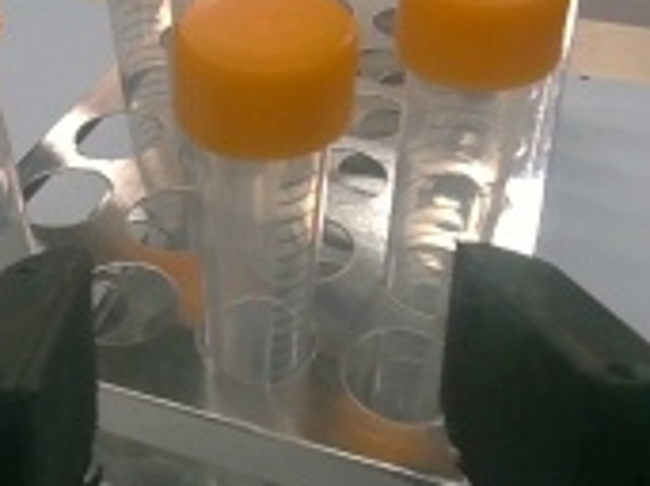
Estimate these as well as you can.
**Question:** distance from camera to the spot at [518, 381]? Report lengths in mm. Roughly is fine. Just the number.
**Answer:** 85

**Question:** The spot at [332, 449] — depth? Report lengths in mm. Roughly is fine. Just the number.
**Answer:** 115

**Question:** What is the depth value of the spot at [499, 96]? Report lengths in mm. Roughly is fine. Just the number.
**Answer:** 109

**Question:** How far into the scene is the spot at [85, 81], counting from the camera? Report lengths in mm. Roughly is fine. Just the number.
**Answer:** 335

